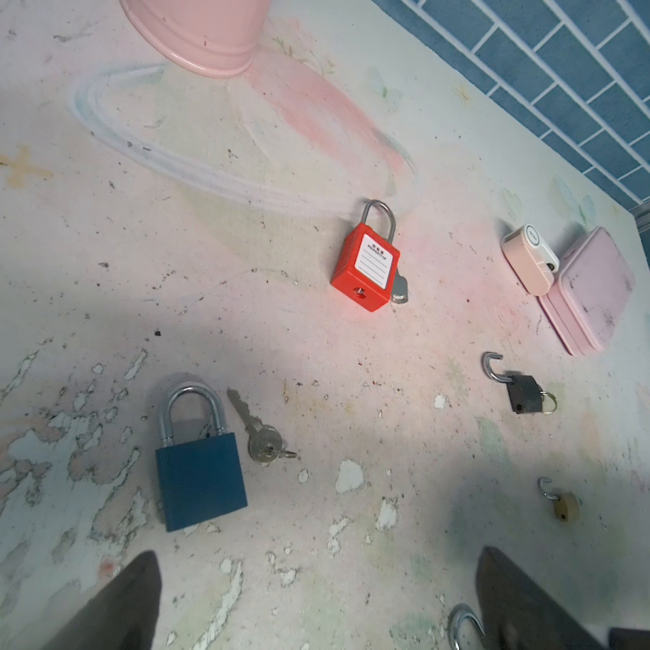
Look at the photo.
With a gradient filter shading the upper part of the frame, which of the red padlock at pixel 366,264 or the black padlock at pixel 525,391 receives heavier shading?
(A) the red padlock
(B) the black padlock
A

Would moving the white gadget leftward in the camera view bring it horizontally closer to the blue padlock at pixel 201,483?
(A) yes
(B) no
A

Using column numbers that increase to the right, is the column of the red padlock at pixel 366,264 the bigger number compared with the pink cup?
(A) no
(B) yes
B

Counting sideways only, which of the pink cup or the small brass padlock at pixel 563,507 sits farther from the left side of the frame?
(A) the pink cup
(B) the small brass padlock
B

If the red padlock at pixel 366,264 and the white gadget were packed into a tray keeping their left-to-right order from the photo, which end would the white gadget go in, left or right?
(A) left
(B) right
B

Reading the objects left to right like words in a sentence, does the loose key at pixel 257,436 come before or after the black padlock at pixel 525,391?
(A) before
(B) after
A

